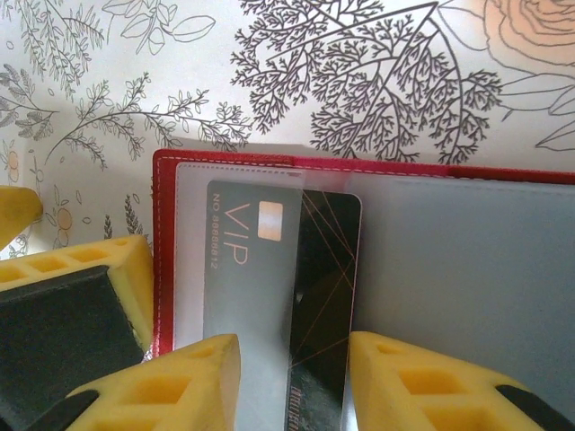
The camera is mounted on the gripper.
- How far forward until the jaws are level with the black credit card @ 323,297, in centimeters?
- Estimated 1.1 centimeters.
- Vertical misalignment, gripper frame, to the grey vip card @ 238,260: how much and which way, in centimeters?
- Just 1.0 centimeters up.
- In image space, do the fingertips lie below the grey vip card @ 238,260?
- Yes.
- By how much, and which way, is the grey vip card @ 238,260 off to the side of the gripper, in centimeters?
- About 1.8 centimeters to the left.
